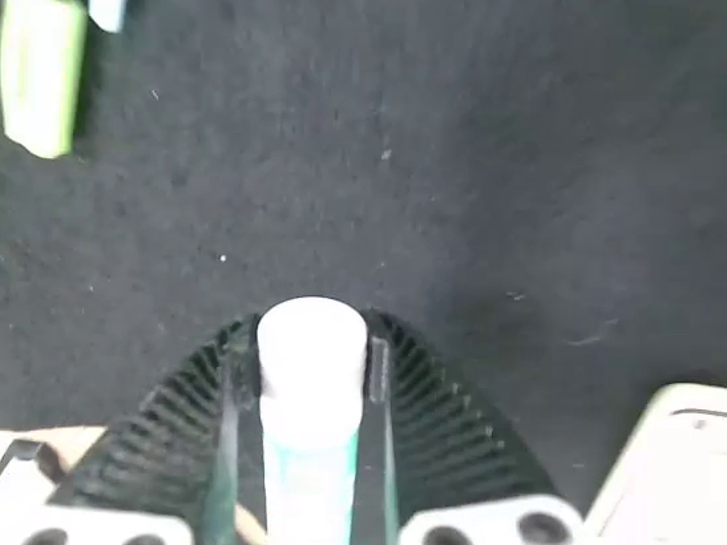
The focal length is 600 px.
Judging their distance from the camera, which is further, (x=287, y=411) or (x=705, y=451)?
(x=705, y=451)

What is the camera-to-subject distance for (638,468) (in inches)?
8.09

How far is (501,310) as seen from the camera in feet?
0.591

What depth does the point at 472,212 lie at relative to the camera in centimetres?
16.3

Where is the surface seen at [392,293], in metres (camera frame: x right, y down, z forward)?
(0.009, 0.006, 0.180)

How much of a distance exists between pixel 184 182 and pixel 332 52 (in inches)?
2.19

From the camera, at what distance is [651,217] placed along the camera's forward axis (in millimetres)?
161

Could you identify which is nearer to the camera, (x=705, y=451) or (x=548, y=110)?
(x=548, y=110)

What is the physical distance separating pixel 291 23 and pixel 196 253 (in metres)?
0.073

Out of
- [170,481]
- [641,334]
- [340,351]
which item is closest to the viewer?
[170,481]

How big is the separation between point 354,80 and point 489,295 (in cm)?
7.3

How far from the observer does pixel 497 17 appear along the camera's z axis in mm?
136

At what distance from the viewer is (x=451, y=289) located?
178 mm

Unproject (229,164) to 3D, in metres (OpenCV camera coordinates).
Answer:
(-0.036, -0.029, 0.162)

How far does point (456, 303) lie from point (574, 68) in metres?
0.072

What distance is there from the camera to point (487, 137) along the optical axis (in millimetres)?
152

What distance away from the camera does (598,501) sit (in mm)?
217

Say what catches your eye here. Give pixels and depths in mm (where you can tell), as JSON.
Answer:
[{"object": "white cap", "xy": [312, 340]}, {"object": "highlighter", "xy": [41, 61], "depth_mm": 141}]
